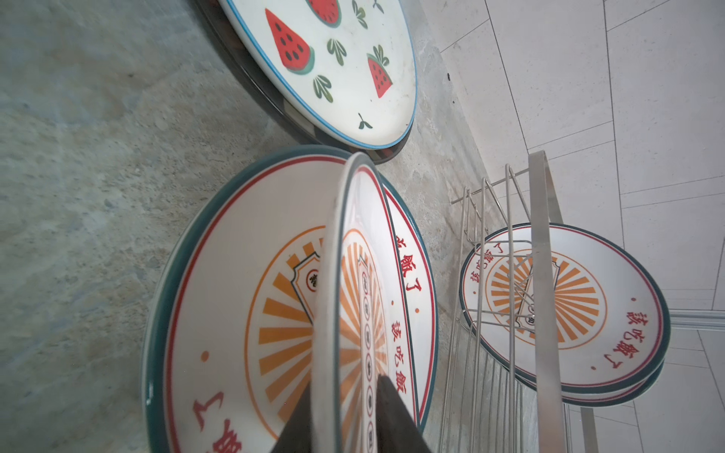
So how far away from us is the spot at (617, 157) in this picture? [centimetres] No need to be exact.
46cm.
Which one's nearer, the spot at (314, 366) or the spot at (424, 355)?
The spot at (314, 366).
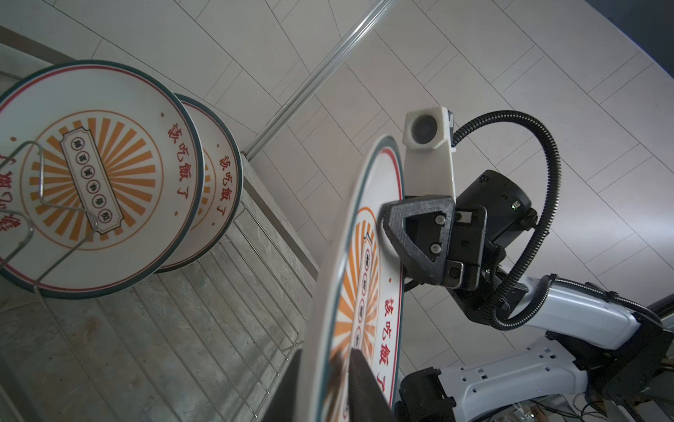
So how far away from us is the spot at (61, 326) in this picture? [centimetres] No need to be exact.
20cm.
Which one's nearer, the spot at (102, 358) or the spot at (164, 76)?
The spot at (102, 358).
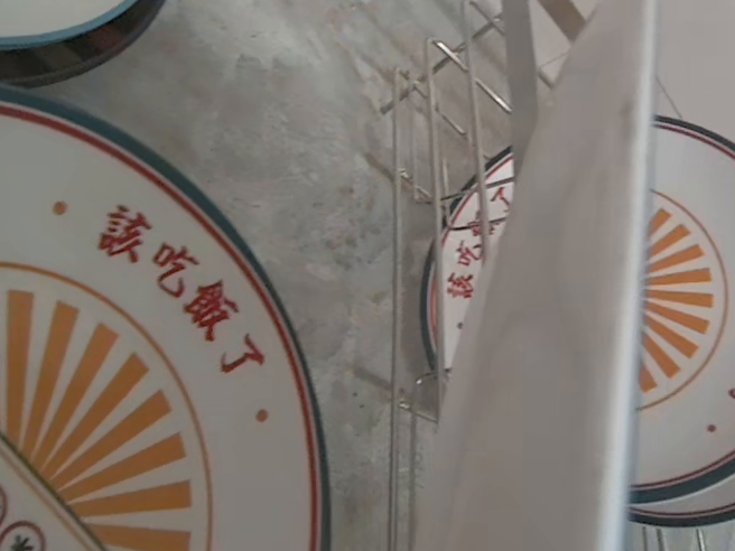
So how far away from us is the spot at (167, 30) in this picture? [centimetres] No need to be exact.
31cm.
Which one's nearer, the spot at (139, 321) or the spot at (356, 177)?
The spot at (139, 321).
